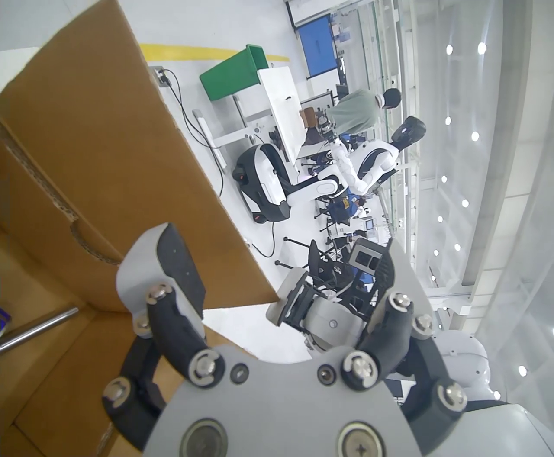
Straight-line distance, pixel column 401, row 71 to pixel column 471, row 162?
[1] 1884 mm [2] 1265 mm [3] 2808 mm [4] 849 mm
3
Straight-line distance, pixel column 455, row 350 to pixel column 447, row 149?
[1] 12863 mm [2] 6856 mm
2
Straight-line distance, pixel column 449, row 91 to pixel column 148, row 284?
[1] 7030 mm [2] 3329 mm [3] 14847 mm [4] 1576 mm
1
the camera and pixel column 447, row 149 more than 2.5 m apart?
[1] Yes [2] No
1
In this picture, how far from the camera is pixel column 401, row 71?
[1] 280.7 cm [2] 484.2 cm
2
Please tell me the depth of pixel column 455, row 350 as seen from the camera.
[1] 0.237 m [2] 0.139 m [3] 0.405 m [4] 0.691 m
3
